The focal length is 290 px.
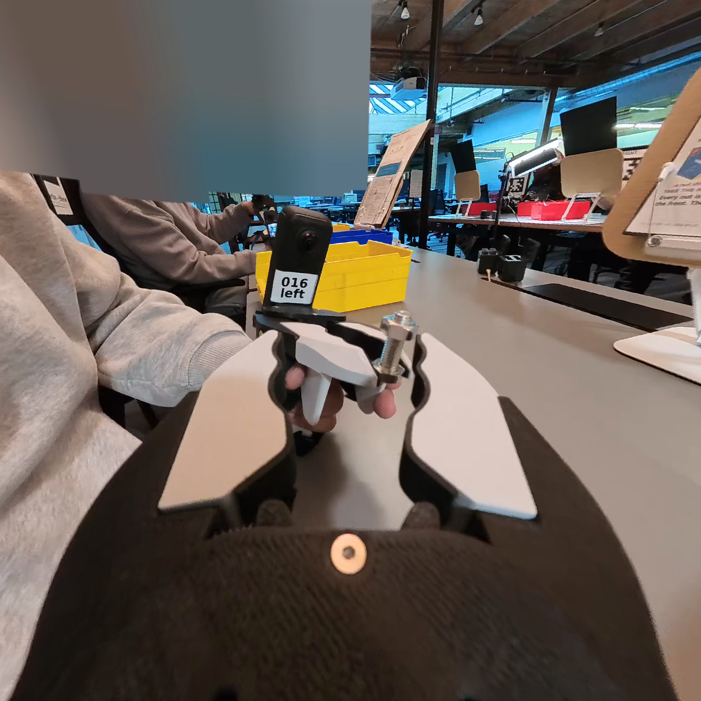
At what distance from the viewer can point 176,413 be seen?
0.08 metres

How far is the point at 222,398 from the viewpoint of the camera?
0.09 metres

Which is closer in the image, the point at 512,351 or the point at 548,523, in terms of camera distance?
the point at 548,523

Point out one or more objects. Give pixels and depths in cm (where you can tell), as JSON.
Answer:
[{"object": "tilted bolt", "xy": [394, 351], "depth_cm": 14.7}, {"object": "blue bin", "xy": [360, 237]}]

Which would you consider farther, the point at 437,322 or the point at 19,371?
the point at 437,322

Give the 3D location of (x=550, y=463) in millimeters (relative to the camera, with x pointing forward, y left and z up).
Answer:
(71, -49, -27)

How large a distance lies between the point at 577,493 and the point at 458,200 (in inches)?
126.56

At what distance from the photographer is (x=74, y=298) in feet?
0.84

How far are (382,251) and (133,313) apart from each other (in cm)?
51.0

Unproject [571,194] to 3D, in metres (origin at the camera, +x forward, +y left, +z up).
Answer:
(1.794, -1.350, 0.954)

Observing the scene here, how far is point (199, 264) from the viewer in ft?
3.08

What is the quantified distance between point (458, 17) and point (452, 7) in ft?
2.43

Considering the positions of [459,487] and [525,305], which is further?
[525,305]

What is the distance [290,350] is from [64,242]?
271 millimetres

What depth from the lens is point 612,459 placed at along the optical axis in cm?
23.9

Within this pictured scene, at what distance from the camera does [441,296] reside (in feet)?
2.13

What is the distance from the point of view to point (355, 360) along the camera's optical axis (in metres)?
0.15

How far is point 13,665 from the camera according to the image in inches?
5.26
